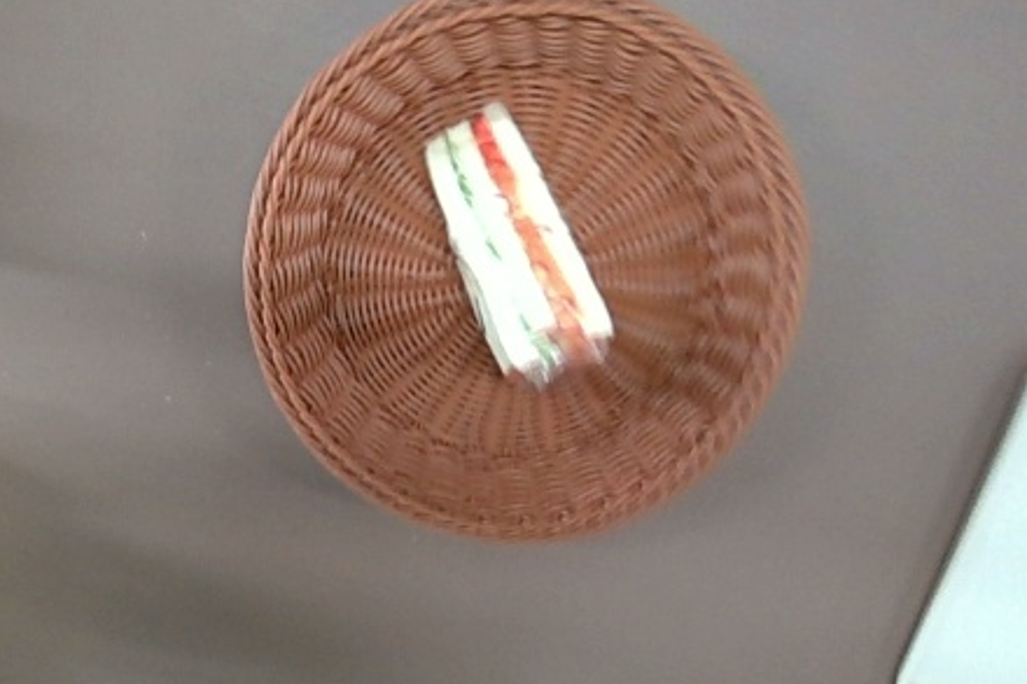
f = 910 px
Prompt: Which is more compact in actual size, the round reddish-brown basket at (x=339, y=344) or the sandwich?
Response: The sandwich

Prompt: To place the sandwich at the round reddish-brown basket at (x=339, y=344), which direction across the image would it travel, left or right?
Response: Left

